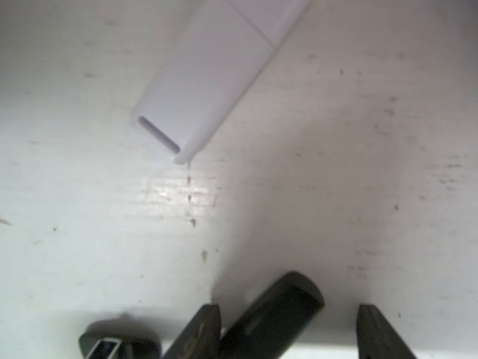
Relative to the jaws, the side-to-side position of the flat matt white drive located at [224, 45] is 1.4 cm left.
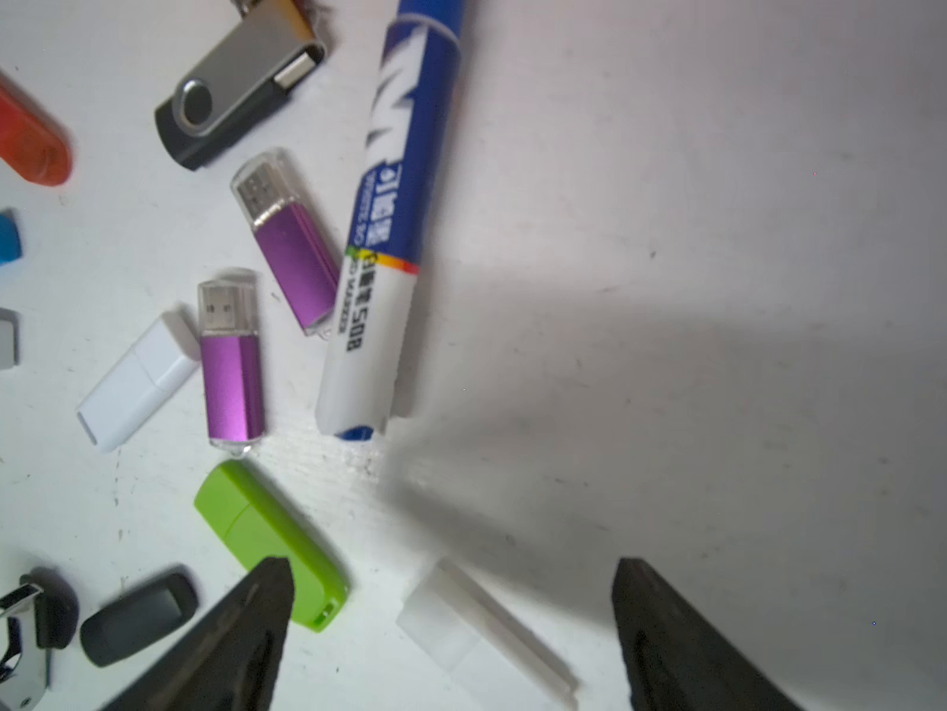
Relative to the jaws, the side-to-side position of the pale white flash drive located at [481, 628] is 1.2 cm right.
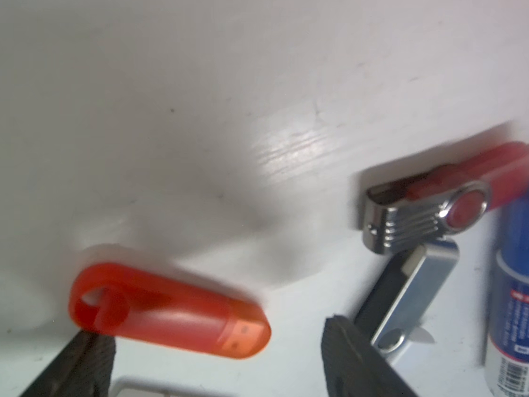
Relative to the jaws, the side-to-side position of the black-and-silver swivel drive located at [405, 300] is 6.2 cm right.
